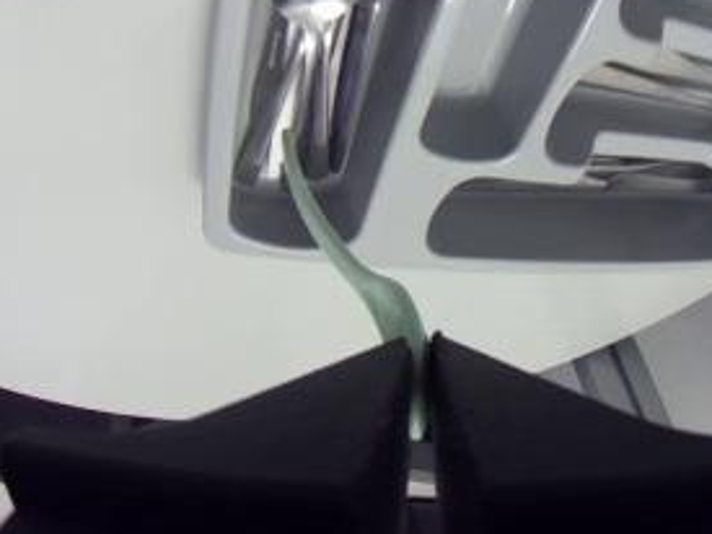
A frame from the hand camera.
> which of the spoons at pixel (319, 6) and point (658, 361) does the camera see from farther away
Probably point (658, 361).
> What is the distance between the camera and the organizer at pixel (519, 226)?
11.4in from the camera.
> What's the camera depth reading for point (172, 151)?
Looks like 9.8in.
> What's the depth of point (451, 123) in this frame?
Depth: 9.1in.
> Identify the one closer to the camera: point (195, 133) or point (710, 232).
Point (195, 133) is nearer the lens.
